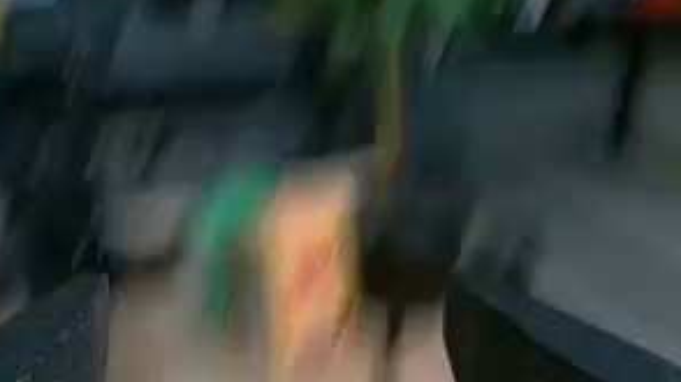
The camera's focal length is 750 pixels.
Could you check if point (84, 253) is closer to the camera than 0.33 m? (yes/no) no
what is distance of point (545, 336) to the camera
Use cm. approximately 8.8 cm
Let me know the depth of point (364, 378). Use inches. approximately 24.9 in
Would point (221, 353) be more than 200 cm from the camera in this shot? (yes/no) no
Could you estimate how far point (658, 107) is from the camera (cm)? approximately 470.0 cm
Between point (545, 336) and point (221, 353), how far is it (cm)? approximately 60.3 cm
